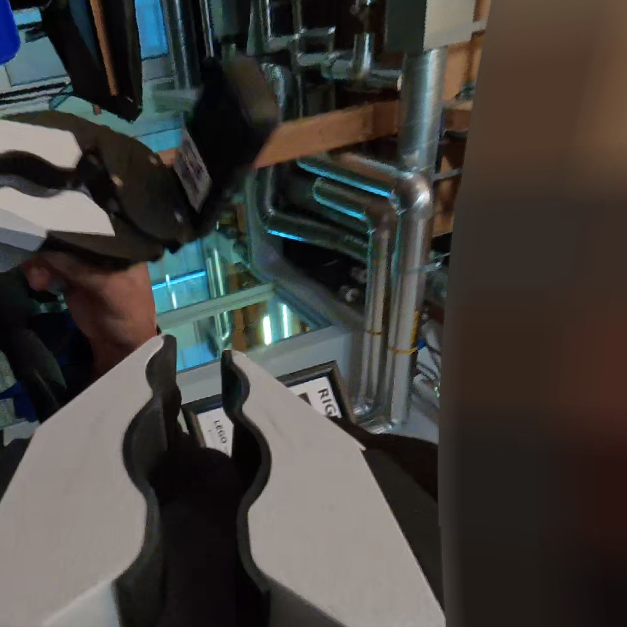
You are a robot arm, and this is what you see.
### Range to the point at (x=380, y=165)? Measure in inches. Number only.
118.1

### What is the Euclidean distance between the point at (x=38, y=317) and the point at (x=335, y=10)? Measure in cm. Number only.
366.5

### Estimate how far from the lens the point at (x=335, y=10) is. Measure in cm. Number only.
416.3

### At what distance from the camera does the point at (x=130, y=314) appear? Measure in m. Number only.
0.316

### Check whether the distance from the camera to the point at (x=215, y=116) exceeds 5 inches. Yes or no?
Yes.

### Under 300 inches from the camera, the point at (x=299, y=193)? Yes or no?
Yes.

